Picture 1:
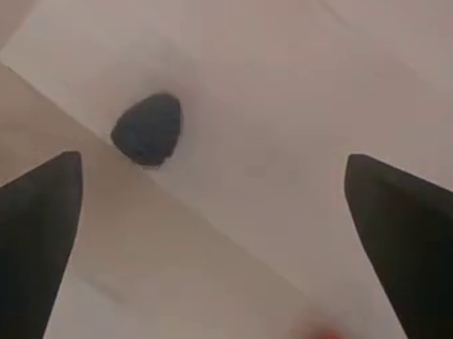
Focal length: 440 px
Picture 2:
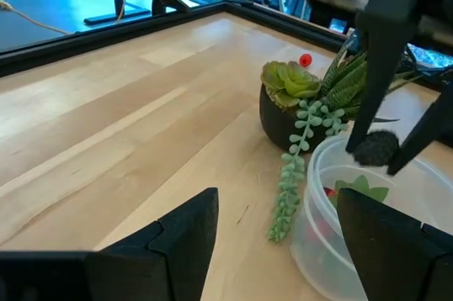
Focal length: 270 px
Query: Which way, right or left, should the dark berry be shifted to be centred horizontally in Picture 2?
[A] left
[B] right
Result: A
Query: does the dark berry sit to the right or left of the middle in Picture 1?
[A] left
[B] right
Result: A
